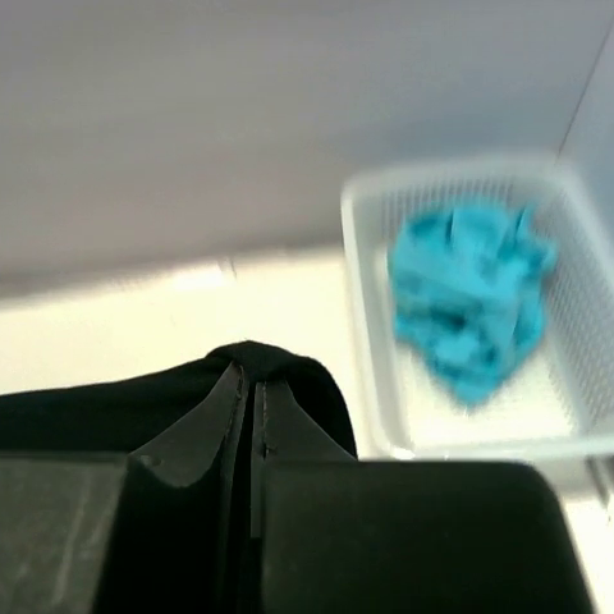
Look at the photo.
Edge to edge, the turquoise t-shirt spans nineteen centimetres.
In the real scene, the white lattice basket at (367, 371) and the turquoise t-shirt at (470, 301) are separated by thirteen centimetres, point to point.
